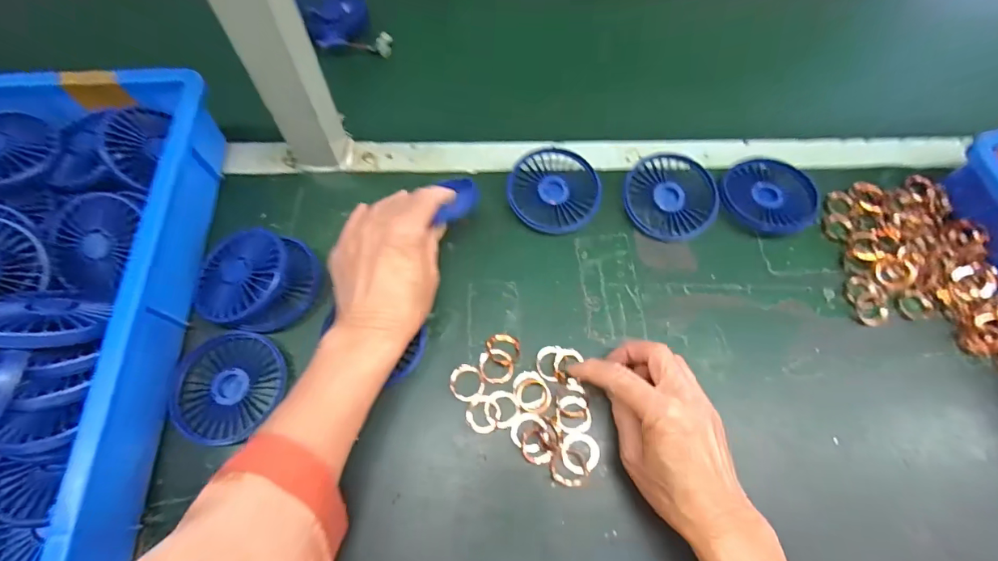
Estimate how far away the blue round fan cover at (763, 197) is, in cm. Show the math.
Edge pixels: (720, 196), (818, 196)
Real size ≈ 9.5 cm
Size in the image = 818 - 720 = 98 px
Focal length ≈ 460 px
Distance = focal length * real size / size in the image = 460 * 9.5 / 98 = 44.6 cm
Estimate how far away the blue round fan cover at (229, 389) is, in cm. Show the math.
Edge pixels: (173, 388), (287, 388)
Real size ≈ 9.3 cm
Size in the image = 287 - 173 = 114 px
Distance = focal length * real size / size in the image = 460 * 9.3 / 114 = 37.5 cm
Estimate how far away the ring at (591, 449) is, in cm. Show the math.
Edge pixels: (579, 432), (579, 474)
Real size ≈ 3.2 cm
Size in the image = 474 - 432 = 42 px
Distance = focal length * real size / size in the image = 460 * 3.2 / 42 = 35.0 cm
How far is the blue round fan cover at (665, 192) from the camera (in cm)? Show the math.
Edge pixels: (622, 197), (719, 197)
Real size ≈ 9.4 cm
Size in the image = 719 - 622 = 97 px
Distance = focal length * real size / size in the image = 460 * 9.4 / 97 = 44.6 cm
